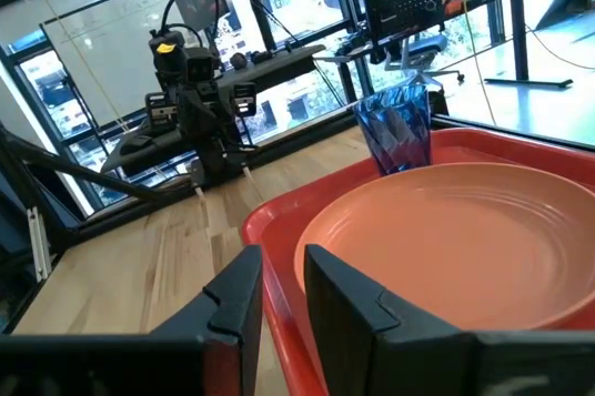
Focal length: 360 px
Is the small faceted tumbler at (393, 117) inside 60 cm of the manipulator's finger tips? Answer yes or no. yes
